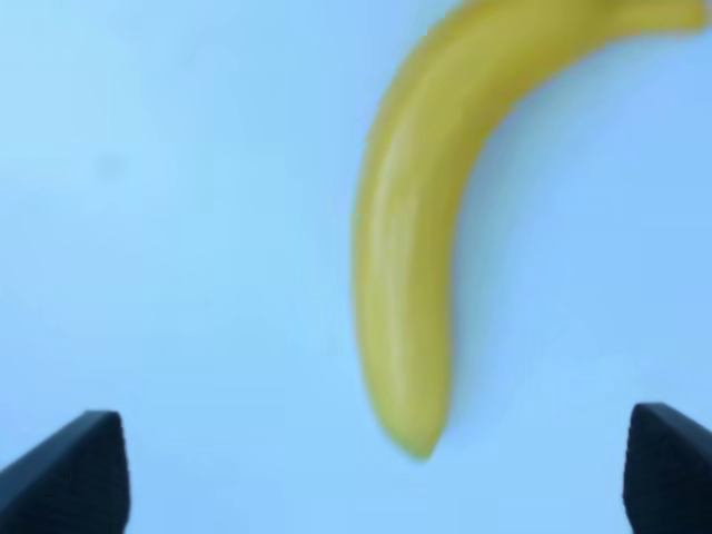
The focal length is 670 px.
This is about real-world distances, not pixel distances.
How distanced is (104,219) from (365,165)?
0.350ft

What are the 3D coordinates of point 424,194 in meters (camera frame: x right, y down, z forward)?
(0.024, -0.026, 0.225)

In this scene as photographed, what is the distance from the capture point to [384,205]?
229 millimetres

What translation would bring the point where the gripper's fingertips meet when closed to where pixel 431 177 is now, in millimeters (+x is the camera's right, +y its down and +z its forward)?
(21, -62, 104)

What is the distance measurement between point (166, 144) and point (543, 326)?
0.525 ft

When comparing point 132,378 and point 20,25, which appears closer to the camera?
point 20,25

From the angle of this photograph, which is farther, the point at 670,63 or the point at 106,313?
the point at 106,313

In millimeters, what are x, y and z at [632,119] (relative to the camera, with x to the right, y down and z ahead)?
(97, -53, 236)

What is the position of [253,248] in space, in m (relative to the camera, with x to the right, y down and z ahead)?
(-0.039, -0.009, 0.263)

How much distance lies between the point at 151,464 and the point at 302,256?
119 mm

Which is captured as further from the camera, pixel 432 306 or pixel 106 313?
pixel 106 313

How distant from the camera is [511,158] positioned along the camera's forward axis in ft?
0.80

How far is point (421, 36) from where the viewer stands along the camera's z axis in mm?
233

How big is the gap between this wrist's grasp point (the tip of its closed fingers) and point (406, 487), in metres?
0.18

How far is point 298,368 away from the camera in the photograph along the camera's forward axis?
0.906 ft

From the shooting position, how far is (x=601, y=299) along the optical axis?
25.5cm

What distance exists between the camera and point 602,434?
27.2cm

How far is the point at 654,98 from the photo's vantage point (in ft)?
0.77

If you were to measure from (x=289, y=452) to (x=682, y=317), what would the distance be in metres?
0.17

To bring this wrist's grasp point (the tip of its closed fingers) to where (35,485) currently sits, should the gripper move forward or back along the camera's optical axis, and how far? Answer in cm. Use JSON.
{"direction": "back", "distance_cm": 2.9}

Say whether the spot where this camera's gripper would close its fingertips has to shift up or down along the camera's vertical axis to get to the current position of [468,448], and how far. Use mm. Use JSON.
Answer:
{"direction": "down", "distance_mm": 43}

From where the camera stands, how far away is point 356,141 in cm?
24.7

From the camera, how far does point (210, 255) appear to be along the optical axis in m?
0.27

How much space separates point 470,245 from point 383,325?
0.160 feet

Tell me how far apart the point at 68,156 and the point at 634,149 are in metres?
0.21
